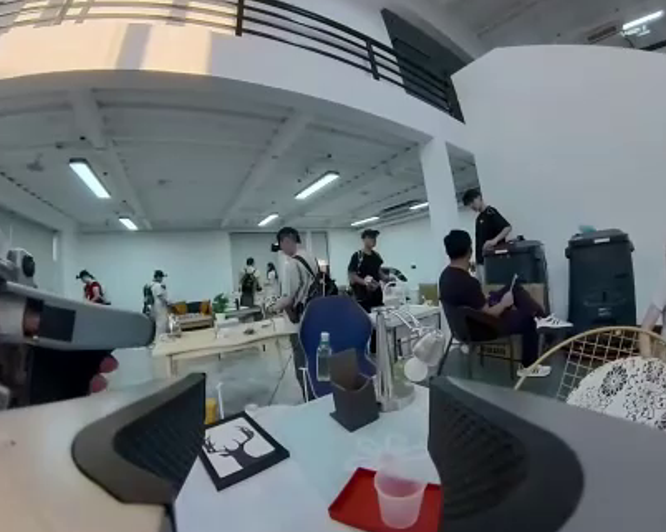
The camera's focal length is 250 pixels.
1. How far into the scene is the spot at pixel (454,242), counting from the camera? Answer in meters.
approx. 1.67 m
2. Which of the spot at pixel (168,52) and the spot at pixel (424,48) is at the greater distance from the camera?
the spot at pixel (424,48)
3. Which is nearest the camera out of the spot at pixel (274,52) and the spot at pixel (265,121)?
the spot at pixel (274,52)
